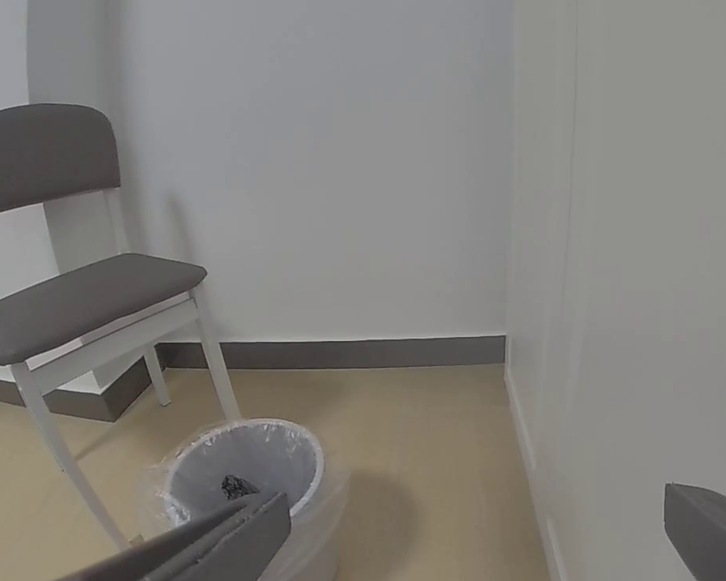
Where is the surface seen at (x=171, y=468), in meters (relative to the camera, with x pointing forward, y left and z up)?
(0.559, 0.286, -0.250)

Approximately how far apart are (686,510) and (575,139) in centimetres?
38.2

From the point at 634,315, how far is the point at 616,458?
125 millimetres

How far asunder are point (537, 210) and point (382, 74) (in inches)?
23.06

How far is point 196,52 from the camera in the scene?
95.9cm

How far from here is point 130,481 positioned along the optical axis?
2.822ft

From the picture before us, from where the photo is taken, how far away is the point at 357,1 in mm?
852

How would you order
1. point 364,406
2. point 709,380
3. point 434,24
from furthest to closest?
point 364,406, point 434,24, point 709,380

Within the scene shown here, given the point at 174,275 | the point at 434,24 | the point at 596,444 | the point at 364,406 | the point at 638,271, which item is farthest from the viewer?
the point at 364,406

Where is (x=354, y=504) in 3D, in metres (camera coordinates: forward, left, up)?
(0.751, 0.030, -0.411)

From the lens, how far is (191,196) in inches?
43.46

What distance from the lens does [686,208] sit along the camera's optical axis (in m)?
0.179

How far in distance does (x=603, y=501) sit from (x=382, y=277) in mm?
844

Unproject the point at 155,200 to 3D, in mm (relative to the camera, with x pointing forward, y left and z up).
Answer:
(1128, 594, 246)

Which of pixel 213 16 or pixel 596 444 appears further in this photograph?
pixel 213 16

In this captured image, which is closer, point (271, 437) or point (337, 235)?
point (271, 437)

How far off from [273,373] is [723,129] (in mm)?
1234

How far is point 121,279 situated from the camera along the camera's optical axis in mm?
747

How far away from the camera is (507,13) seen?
794 millimetres

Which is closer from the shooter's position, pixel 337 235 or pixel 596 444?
pixel 596 444

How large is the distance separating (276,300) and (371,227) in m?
0.348

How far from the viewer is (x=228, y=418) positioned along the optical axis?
0.885m

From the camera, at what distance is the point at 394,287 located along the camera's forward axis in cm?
110.2
